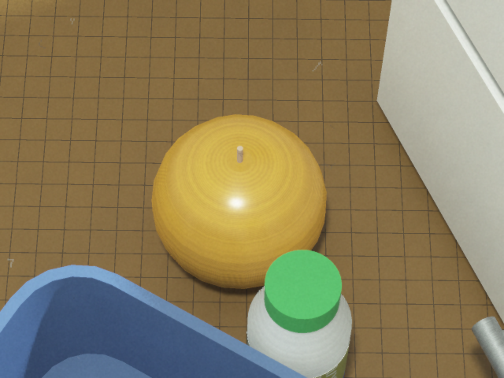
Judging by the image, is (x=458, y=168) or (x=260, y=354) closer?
(x=260, y=354)

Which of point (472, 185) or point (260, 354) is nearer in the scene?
point (260, 354)

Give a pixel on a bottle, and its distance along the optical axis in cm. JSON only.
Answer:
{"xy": [302, 316], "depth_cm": 62.0}

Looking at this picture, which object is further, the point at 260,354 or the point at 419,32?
the point at 419,32

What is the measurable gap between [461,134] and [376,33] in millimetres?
137

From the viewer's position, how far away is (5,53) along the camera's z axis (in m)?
0.811

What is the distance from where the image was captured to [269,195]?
0.694m

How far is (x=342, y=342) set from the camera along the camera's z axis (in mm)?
648

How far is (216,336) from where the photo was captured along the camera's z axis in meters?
0.647

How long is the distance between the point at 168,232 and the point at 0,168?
11.2 centimetres

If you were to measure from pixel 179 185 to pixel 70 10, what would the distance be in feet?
0.540

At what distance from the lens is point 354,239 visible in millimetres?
761

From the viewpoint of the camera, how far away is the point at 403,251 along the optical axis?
2.489 ft

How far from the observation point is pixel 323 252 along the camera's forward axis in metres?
0.758

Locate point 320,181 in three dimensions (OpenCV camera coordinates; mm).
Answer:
(31, -3, 717)

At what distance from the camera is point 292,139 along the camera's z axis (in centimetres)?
71.5

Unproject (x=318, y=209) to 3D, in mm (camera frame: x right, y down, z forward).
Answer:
(29, 9, 712)

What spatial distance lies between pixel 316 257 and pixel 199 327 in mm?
57
